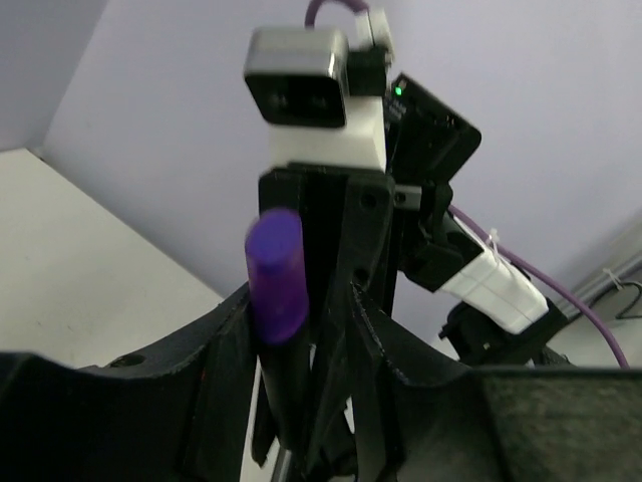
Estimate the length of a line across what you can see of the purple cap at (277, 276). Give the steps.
Real span ≈ 1.5 cm
Edges: (248, 279), (304, 274)
Apparent span = sqrt((304 - 248)^2 + (279 - 274)^2) = 56 px
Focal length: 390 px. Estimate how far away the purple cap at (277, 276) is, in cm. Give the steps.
Distance from the camera = focal length * real span / apparent span = 390 * 1.5 / 56 = 10.4 cm
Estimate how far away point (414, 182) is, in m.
0.27
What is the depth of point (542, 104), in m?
0.67
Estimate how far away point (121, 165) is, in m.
0.79
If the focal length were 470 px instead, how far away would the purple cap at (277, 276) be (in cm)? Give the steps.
Distance from the camera = focal length * real span / apparent span = 470 * 1.5 / 56 = 12.6 cm
